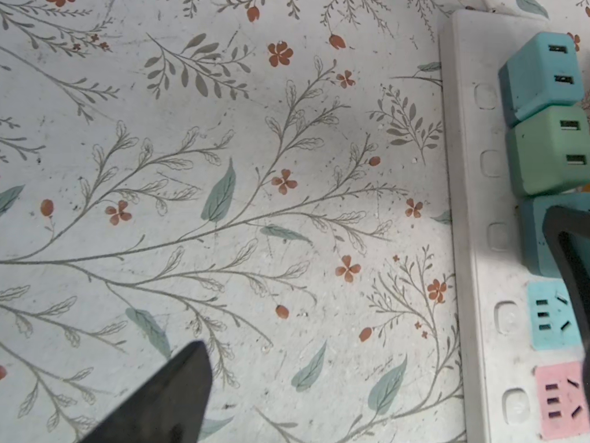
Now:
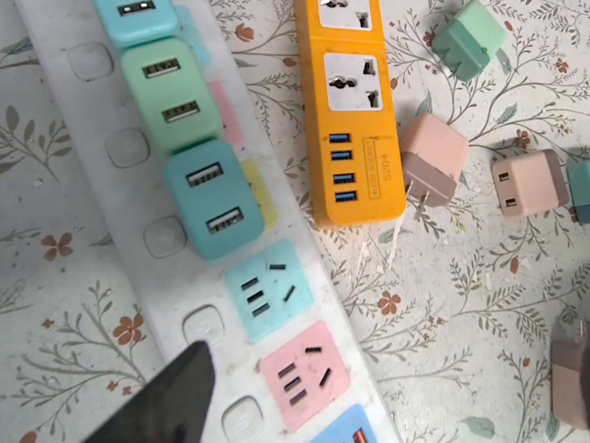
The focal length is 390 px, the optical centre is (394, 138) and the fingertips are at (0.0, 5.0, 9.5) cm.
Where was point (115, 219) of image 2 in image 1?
[473, 210]
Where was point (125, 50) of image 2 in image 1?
[551, 105]
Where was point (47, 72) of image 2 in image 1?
[460, 94]
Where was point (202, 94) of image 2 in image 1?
[589, 152]
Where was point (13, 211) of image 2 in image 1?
[398, 172]
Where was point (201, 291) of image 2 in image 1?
[511, 289]
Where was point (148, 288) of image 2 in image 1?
[481, 268]
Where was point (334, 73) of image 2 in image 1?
out of view
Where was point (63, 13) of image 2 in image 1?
[478, 59]
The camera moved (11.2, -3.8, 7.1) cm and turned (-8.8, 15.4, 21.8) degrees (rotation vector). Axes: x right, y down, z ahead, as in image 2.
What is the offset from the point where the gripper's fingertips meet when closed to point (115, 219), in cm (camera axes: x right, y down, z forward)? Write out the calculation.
Match in image 1: (473, 210)
Lens distortion: small
Corrected for the turn = (473, 210) rotated by (8.8, -15.4, -21.8) degrees = (378, 136)
Shift in x = 378 - 115 = 263 px
Pixels from centre = 378 - 394 = -16 px
Depth = (focal length * move right - pixels from centre * move ahead) / shift = (390 * 11.2 - (-16) * 7.1) / 263 = (4368 - (-113.6)) / 263 = 4481.6 / 263 = 17.0 cm
Right of the camera: about -12.2 cm
Down from the camera: about 3.3 cm
Offset = (right, down, depth) - fingertips = (-12.2, 3.3, 17.0) - (0.0, 5.0, 9.5) = (-12.2, -1.7, 7.5) cm
If I closed now, would that point be between the fingertips? no
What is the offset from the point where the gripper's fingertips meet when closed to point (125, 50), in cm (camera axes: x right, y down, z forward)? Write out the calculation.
Match in image 1: (551, 105)
Lens distortion: small
Corrected for the turn = (551, 105) rotated by (8.8, -15.4, -21.8) degrees = (411, 13)
Shift in x = 411 - 125 = 286 px
Pixels from centre = 411 - 394 = 17 px
Depth = (focal length * move right - pixels from centre * move ahead) / shift = (390 * 11.2 - 17 * 7.1) / 286 = (4368 - 120.7) / 286 = 4247.3 / 286 = 14.9 cm
Right of the camera: about -10.3 cm
Down from the camera: about -3.2 cm
Offset = (right, down, depth) - fingertips = (-10.3, -3.2, 14.9) - (0.0, 5.0, 9.5) = (-10.3, -8.2, 5.4) cm
If I closed now, would that point be between the fingertips? no
